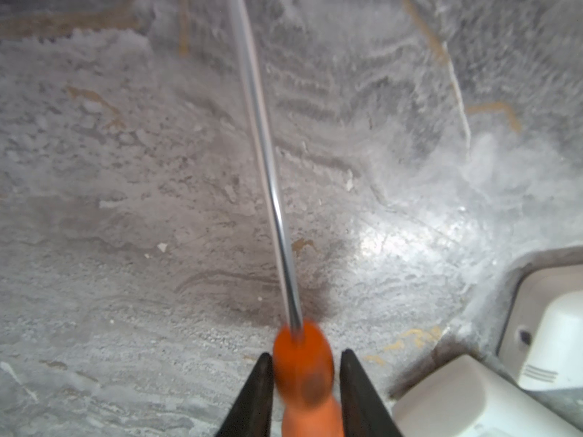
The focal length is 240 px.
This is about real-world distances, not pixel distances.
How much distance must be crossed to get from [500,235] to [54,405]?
228mm

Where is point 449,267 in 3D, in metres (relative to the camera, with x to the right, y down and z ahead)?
(0.063, 0.019, 0.094)

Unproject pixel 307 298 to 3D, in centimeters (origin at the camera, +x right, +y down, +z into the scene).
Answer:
(0.7, 3.1, 10.2)

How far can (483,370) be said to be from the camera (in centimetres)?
10.1

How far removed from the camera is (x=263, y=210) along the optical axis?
0.087m

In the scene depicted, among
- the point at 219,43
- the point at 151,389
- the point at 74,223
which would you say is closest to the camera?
the point at 219,43

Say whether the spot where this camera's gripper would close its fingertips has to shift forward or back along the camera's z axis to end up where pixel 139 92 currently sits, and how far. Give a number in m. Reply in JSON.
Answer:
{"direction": "back", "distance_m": 0.018}

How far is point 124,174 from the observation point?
8.4 centimetres

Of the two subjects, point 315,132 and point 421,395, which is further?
point 421,395

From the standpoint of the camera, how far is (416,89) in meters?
0.071

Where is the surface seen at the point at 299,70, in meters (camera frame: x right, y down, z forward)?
(0.003, -0.039, 0.070)

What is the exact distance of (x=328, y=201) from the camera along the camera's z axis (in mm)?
85

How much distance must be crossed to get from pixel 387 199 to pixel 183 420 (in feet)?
0.513

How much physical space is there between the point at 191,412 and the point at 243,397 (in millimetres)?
92

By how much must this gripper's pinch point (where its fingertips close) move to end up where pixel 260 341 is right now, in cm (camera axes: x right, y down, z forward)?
(-1.9, -0.1, 2.0)

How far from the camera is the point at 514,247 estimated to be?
8.9 cm

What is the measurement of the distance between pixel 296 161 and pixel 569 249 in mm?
111

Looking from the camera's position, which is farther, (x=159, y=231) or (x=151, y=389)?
(x=151, y=389)

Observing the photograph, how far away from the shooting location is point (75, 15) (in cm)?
6.8

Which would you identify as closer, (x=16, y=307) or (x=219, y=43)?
(x=219, y=43)

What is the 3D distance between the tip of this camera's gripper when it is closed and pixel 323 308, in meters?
0.022

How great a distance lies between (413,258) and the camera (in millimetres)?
93

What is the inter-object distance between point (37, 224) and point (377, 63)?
124mm

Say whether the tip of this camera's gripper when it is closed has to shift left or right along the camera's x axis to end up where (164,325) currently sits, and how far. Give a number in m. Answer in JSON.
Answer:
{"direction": "left", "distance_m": 0.060}

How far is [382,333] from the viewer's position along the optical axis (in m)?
0.108

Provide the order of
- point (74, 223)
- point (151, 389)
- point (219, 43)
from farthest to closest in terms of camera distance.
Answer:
point (151, 389), point (74, 223), point (219, 43)

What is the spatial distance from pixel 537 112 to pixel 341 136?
60 millimetres
